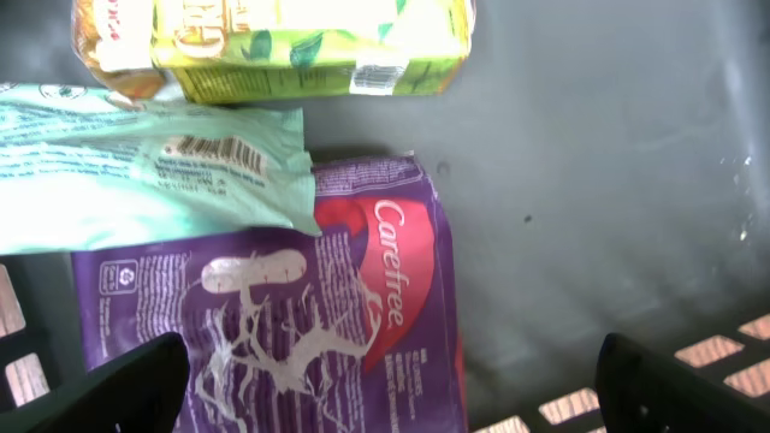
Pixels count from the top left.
The purple pack located at <314, 318>: which way does the pale green printed packet located at <129, 173> have to move to get there, right or left?
Options: right | left
=> right
In the camera frame, which vertical direction should the end effector take to reach the pale green printed packet located at <129, 173>: down or up?
Options: up | down
=> up
Ignoring horizontal offset, is the pale green printed packet located at <129, 173> down or up from the purple pack located at <314, 318> in the frame?
Options: down | up
=> up
Would going 0.3 in forward take the gripper's fingertips beyond the purple pack located at <314, 318>?
Options: No | Yes
=> No
